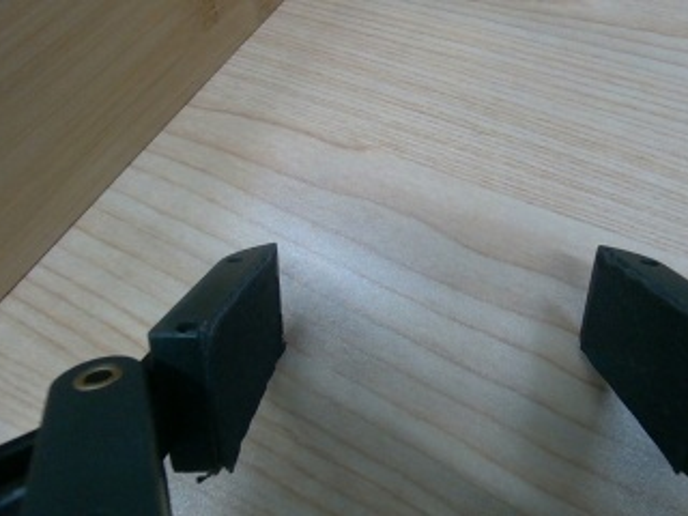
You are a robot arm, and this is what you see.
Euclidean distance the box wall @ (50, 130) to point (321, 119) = 0.067m.
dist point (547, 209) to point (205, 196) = 0.090m.
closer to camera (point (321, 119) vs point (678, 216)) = Point (678, 216).
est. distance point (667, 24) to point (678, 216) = 0.080m.
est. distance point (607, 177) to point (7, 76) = 0.141m.
